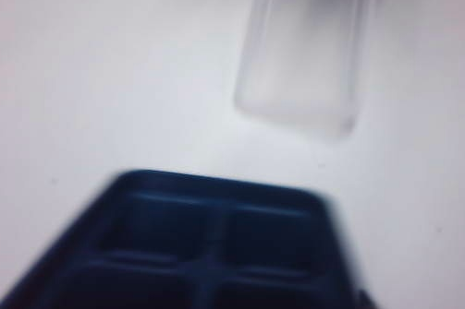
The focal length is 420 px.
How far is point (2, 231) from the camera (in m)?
0.172
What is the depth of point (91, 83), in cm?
22.7
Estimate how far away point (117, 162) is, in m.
0.195
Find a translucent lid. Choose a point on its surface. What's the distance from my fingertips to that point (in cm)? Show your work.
Where the fingertips would meet: pixel (218, 298), depth: about 9.5 cm
Translucent lid: pixel (303, 48), depth: about 24.9 cm
Ahead = object depth - fingertip depth = 24.9 - 9.5 = 15.4 cm
Right of the fingertips: about 3.6 cm
Down from the fingertips: about -8.7 cm
Straight-line distance = sqrt(ahead^2 + right^2 + down^2) = sqrt(15.4^2 + 3.6^2 + (-8.7)^2) = 18.1 cm
